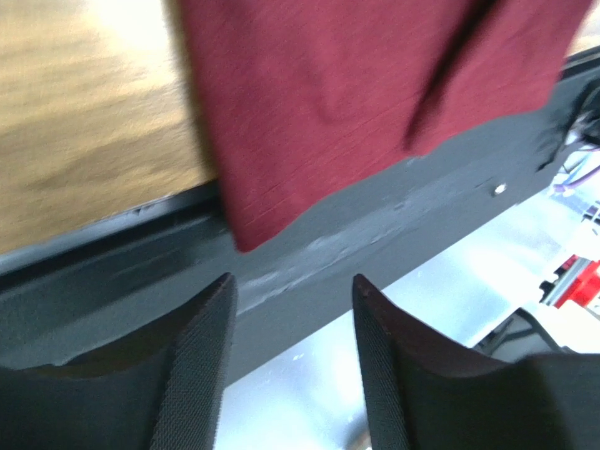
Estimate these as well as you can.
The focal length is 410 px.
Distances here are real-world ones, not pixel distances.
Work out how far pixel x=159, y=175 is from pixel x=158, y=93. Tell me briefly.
Straight-line distance, pixel x=159, y=175 to pixel x=158, y=93: 25 millimetres.
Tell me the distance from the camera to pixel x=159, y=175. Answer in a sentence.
The estimated depth of pixel x=159, y=175 from the camera is 122 millimetres.
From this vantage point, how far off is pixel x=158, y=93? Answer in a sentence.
From the lens, pixel x=158, y=93 is about 107 millimetres away.
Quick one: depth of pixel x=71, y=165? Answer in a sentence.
Relative to the camera, pixel x=71, y=165 sits at a depth of 104 millimetres.
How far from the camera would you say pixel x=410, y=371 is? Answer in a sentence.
Looking through the camera, pixel x=410, y=371 is about 62 millimetres away.
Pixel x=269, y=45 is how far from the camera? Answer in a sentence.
In camera coordinates, pixel x=269, y=45 has a depth of 113 millimetres.
